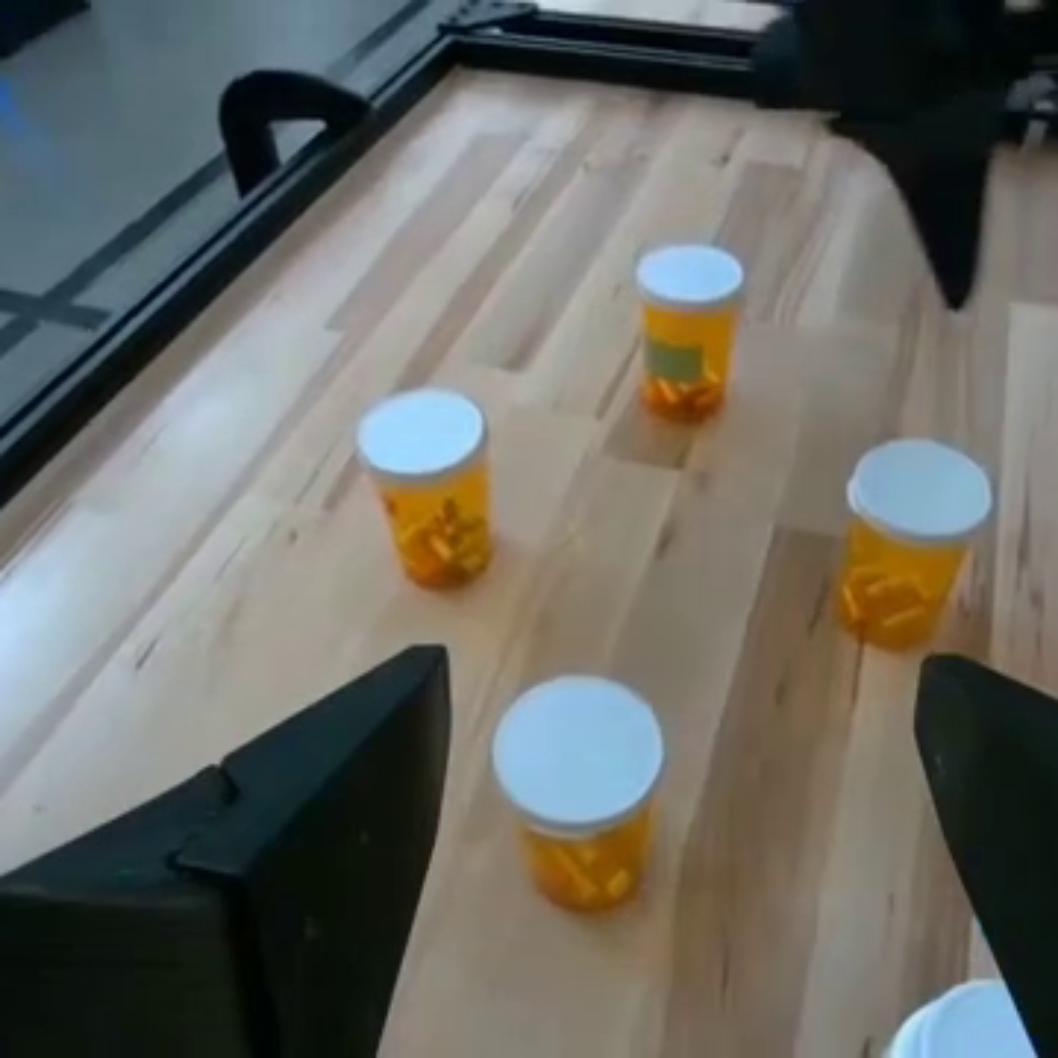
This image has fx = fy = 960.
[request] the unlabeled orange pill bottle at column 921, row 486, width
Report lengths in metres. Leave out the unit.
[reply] 0.04
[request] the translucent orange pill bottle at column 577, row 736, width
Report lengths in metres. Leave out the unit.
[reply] 0.04
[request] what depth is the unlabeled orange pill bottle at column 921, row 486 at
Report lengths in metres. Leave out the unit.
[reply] 0.31
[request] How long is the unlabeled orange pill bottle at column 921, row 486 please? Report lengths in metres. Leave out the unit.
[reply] 0.07
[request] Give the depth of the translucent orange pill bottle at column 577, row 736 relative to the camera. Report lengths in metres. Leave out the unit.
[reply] 0.25
